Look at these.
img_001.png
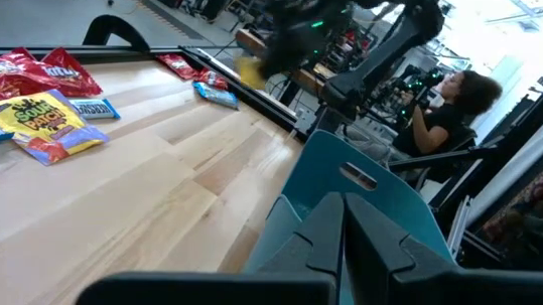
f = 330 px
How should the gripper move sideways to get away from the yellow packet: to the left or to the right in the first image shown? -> Right.
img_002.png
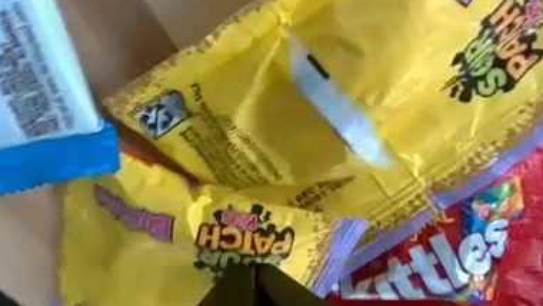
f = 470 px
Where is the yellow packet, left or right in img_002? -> Right.
